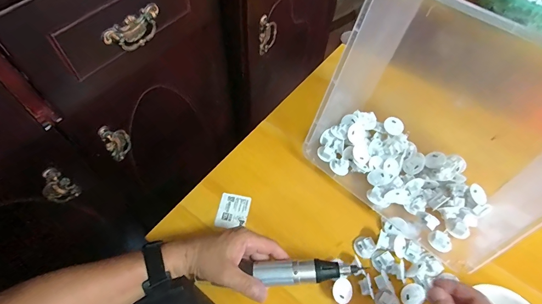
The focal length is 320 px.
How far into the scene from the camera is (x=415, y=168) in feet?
1.765

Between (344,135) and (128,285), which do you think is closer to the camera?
(128,285)

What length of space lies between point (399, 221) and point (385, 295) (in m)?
0.112

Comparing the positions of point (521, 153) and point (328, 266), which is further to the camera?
point (521, 153)

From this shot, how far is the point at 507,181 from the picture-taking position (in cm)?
49.6

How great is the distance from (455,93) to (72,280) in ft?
1.921

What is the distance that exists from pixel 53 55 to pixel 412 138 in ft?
1.811

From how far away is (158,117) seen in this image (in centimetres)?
60.8

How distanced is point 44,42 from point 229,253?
335 millimetres

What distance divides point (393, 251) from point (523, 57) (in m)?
0.318

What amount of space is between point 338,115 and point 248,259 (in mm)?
281

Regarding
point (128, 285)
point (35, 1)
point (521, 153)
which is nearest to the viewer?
point (35, 1)

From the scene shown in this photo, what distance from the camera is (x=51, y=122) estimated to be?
0.440 metres

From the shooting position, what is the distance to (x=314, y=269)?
0.422 metres

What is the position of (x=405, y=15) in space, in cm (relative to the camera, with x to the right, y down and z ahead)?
(19.3, -19.6, 46.9)

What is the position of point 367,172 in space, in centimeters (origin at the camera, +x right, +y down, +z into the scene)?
(15.9, 3.4, 53.4)

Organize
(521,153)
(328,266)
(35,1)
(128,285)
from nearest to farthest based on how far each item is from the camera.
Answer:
1. (35,1)
2. (128,285)
3. (328,266)
4. (521,153)

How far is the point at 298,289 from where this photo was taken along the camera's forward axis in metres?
0.461

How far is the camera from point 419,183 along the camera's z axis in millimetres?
519

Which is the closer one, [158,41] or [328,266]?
[328,266]

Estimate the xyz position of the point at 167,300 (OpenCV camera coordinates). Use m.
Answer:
(-0.166, 0.237, 0.505)

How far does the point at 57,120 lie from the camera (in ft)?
1.463

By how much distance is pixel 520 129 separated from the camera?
18.29 inches
